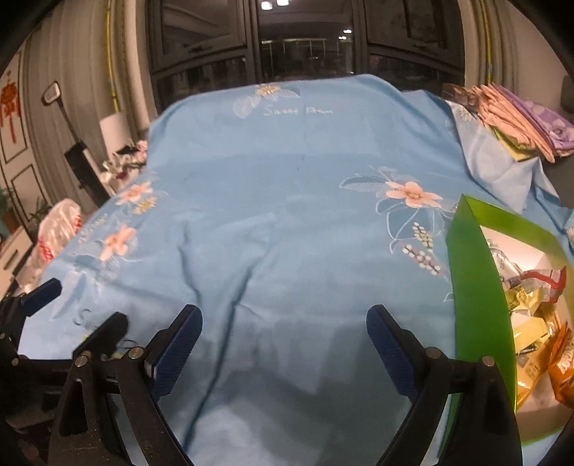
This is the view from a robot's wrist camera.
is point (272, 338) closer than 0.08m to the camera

nope

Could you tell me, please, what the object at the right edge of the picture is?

It is an open green box holding shiny, crinkly wrapped items.

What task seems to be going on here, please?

Possibly spreading or folding a cloth

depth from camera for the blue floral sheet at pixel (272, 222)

roughly 0.293m

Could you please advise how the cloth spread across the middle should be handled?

Pinch it gently by an edge or fold and lift it slowly so it doesn't snag or drag other things along.

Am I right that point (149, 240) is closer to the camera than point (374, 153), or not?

yep

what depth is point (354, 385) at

roughly 0.130m

